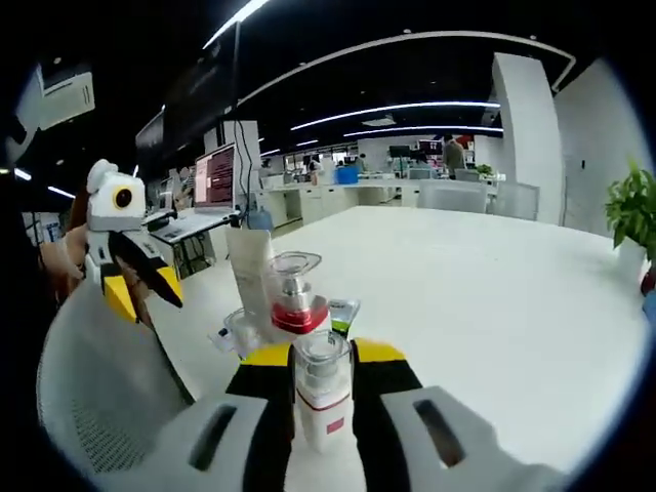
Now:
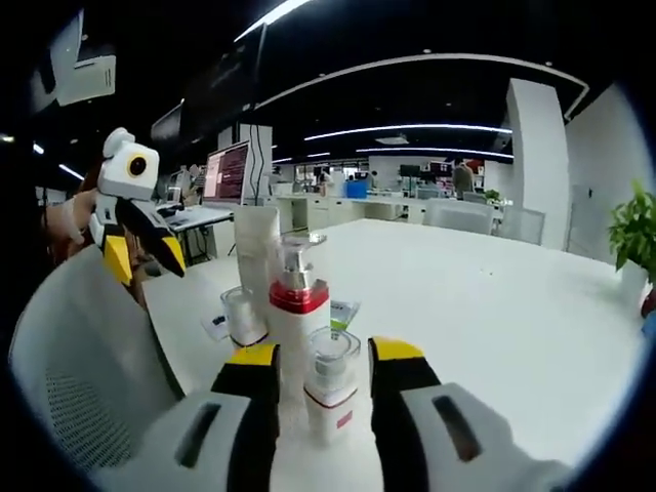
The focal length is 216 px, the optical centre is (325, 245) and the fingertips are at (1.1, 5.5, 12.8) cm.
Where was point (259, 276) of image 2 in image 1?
[259, 297]
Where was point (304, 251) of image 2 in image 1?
[301, 276]
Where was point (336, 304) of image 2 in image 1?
[337, 303]
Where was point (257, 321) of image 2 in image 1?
[263, 342]
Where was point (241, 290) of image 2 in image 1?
[243, 312]
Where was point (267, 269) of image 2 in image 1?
[265, 291]
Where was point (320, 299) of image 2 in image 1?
[320, 318]
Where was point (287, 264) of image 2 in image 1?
[285, 288]
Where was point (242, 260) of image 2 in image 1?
[240, 282]
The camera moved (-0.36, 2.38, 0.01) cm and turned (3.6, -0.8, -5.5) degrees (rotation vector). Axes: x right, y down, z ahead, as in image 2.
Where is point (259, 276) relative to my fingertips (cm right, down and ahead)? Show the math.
Same point in image 1: (259, 297)
Lens distortion: small
Without the rotation = (259, 297) rotated by (-3.6, 0.8, 5.5) degrees = (256, 305)
Parallax in y = 305 - 276 = 29 px
Pixels from centre = 305 - 245 = 60 px
Depth = (focal length * move down - pixels from centre * move ahead) / parallax = (216 * 2.38 - 60 * 0.01) / 29 = (514.08 - 0.6) / 29 = 513.48 / 29 = 17.7 cm
Right of the camera ~ -5.6 cm
Down from the camera ~ 2.6 cm
From the fingertips = (right, down, depth) - fingertips = (-5.6, 2.6, 17.7) - (1.1, 5.5, 12.8) = (-6.7, -2.9, 4.9) cm
Is that point where the fingertips would close? no
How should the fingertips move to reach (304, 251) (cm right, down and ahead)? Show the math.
Same point in image 1: (301, 276)
Lens distortion: small
Without the rotation = (301, 276) rotated by (-3.6, 0.8, 5.5) degrees = (300, 288)
Parallax in y = 288 - 251 = 37 px
Pixels from centre = 288 - 245 = 43 px
Depth = (focal length * move down - pixels from centre * move ahead) / parallax = (216 * 2.38 - 43 * 0.01) / 37 = (514.08 - 0.43) / 37 = 513.65 / 37 = 13.9 cm
Right of the camera = (x - centre x) * depth / focal length = (304 - 325) * 13.9 / 216 = -1.4 cm
Down from the camera = (y - centre y) * depth / focal length = (251 - 245) * 13.9 / 216 = 0.4 cm
From the fingertips = (right, down, depth) - fingertips = (-1.4, 0.4, 13.9) - (1.1, 5.5, 12.8) = (-2.5, -5.1, 1.1) cm
Is that point where the fingertips would close? no
